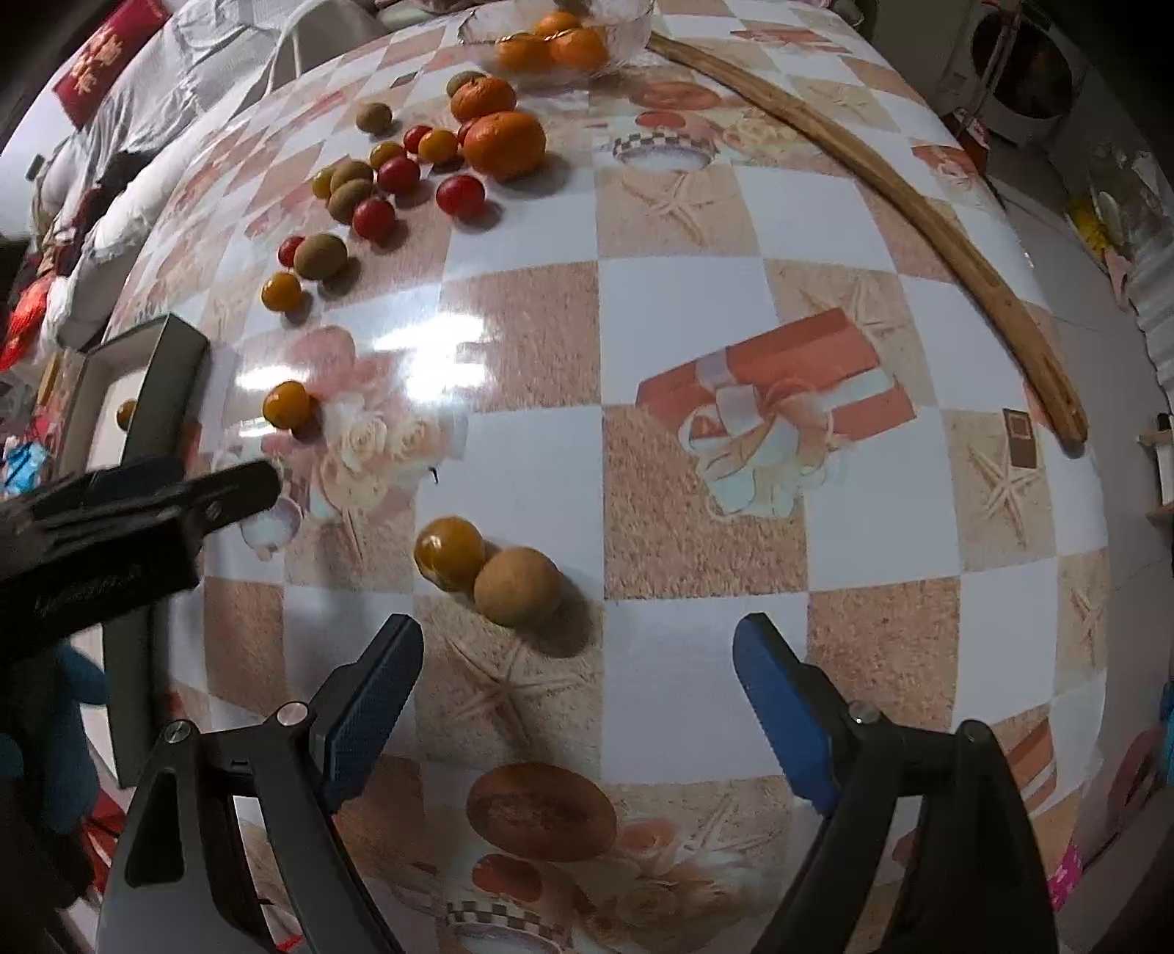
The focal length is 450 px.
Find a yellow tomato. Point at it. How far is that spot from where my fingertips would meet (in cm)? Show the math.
Where the fingertips would meet: at (579, 625), depth ≈ 12.9 cm
Yellow tomato: at (450, 552), depth ≈ 12.9 cm
Forward = object depth − fingertip depth = 12.9 − 12.9 = 0.0 cm
Right of the fingertips ≈ -3.8 cm
Down from the fingertips ≈ -2.1 cm
Straight-line distance = √(forward² + right² + down²) = √(0.0² + (-3.8)² + (-2.1)²) = 4.3 cm
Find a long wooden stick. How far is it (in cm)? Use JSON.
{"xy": [906, 197], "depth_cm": 13.2}
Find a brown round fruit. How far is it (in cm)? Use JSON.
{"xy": [518, 585], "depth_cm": 12.2}
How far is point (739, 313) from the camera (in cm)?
14.7
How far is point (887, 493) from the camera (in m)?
0.128
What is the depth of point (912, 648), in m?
0.118
